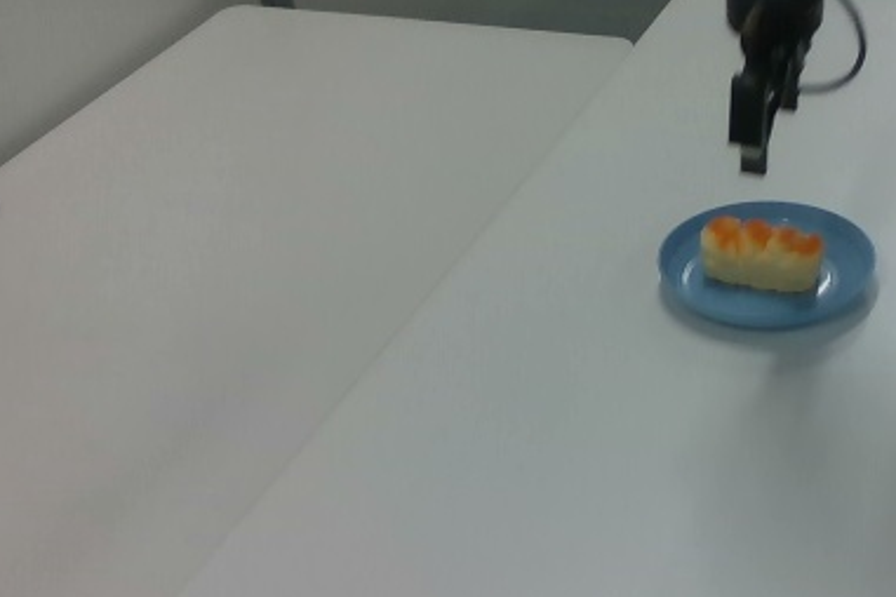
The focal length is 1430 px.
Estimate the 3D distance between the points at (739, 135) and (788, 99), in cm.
12.3
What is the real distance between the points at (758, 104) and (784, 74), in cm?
4.7
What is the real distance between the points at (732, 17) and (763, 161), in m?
0.120
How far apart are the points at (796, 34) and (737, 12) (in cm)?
4.7
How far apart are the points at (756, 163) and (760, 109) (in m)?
0.065
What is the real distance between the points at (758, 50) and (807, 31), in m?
0.039
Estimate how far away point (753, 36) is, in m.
1.082
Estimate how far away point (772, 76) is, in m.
1.100
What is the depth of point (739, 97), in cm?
108.6
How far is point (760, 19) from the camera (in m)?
1.068
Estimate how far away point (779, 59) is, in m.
1.108
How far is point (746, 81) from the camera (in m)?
1.078
